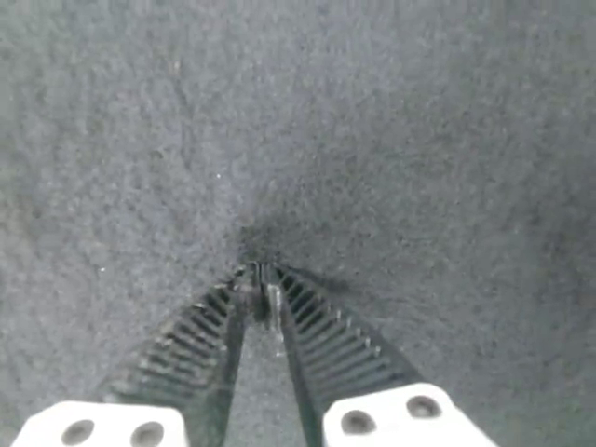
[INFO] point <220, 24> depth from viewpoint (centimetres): 11.2
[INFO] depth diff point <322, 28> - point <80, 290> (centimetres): -2.0
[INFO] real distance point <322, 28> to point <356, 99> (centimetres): 2.1
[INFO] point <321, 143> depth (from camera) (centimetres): 12.3
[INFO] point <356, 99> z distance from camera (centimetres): 11.9
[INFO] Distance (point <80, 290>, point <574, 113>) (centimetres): 15.7
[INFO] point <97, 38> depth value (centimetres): 11.2
